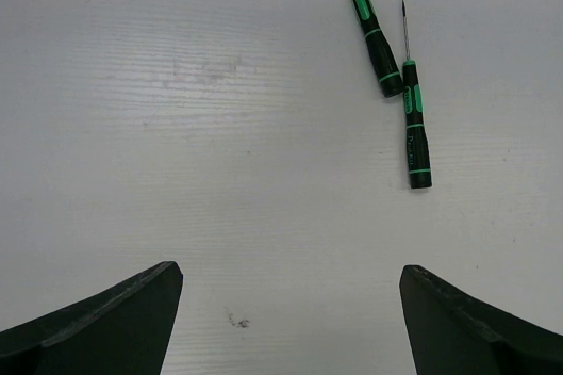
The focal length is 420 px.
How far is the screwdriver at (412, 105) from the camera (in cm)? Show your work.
Actual size ≈ 14.1 cm
Opposite edges: (402, 5), (421, 188)
Apparent size = √((421 − 402)² + (188 − 5)²) = 184 px
Distance = focal length × actual size / apparent size = 420 × 14.1 / 184 = 32.2 cm
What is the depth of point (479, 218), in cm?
33.8
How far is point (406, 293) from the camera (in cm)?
14.8
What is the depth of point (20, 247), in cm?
29.1
